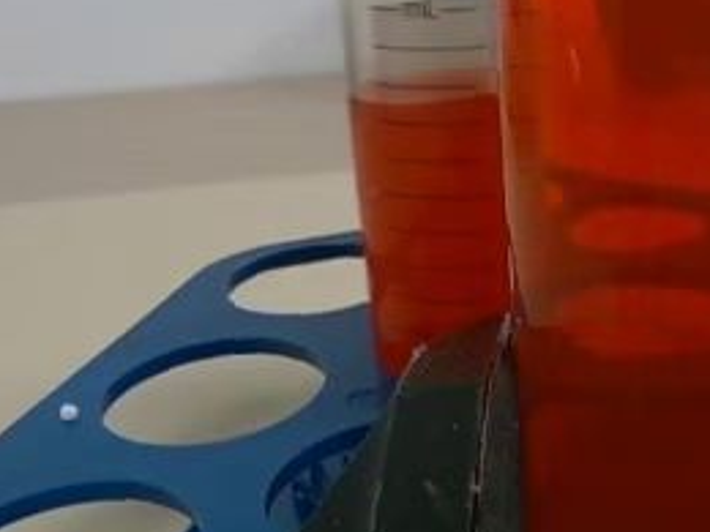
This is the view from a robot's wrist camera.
Measured from the camera, pixel (x=585, y=465) is 8.1 centimeters away.
The camera's distance to pixel (x=664, y=495) comes out to 7.8 centimeters.
Measured from the camera, the farther of pixel (x=662, y=459) and pixel (x=367, y=129) is pixel (x=367, y=129).
From where the picture was taken, pixel (x=121, y=462) is about 14.0 centimeters away.
